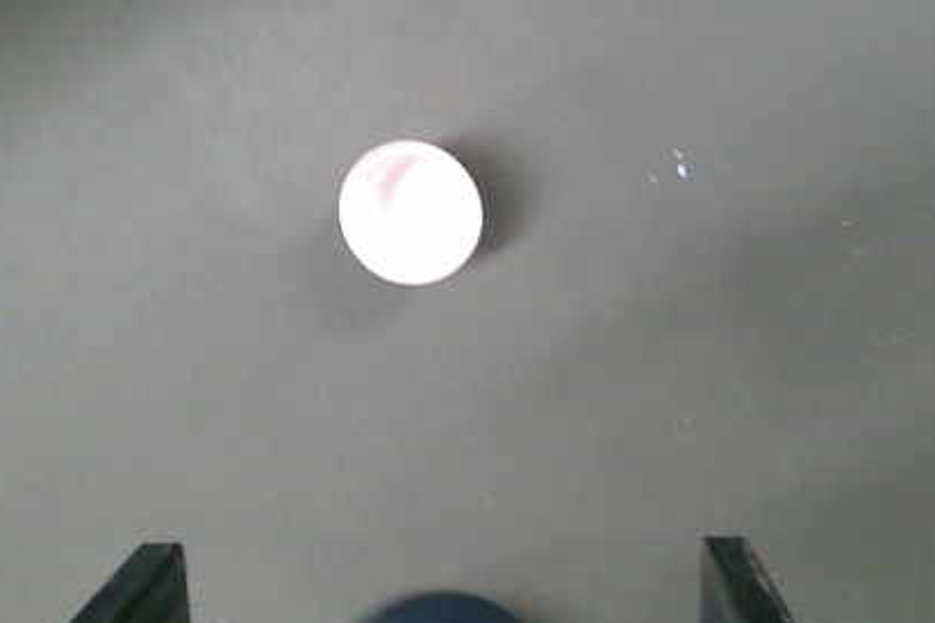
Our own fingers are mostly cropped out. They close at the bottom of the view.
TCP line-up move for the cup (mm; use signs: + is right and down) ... [-47, -59]
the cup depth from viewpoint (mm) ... 537
